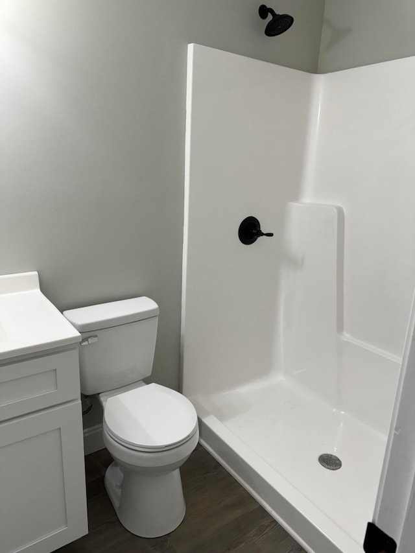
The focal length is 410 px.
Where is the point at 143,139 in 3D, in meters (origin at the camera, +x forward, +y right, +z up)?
(1.75, -0.27, 0.59)

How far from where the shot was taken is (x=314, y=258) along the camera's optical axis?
2219 mm

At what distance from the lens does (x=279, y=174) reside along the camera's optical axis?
7.20ft

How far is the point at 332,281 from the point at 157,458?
1.28 m

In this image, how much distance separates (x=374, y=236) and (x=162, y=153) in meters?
1.10

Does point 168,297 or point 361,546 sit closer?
point 361,546

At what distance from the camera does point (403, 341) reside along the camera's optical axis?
1910 millimetres

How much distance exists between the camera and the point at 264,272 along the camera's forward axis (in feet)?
7.52

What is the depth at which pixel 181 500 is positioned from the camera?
1618 millimetres

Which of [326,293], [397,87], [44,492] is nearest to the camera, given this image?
[44,492]

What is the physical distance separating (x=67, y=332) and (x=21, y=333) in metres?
0.13

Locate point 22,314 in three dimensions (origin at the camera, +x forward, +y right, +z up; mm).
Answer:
(1374, -627, -129)

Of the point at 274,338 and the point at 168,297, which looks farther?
the point at 274,338

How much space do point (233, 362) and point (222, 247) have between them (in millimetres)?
675

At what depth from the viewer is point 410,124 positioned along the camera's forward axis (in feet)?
5.96

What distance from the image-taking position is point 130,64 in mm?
1634

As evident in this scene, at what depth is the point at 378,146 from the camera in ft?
6.39

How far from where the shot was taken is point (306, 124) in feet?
7.31

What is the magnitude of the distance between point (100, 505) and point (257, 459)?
26.7 inches

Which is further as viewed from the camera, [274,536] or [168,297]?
[168,297]

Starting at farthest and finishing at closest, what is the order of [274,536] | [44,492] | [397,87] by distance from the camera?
[397,87]
[274,536]
[44,492]

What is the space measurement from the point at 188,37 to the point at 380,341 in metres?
1.66

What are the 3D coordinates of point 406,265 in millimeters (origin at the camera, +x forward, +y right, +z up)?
(1874, 920, 51)
